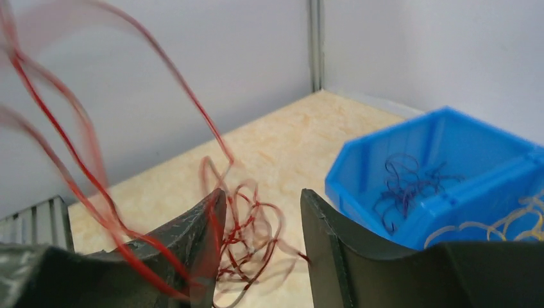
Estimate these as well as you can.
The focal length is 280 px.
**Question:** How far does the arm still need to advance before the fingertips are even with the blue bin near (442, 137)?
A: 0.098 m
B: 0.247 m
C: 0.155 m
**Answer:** B

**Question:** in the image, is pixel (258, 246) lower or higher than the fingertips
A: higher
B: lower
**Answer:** B

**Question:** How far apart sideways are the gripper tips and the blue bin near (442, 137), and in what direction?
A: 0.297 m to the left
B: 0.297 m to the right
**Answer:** B

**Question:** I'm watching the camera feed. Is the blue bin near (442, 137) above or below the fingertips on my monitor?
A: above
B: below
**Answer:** A

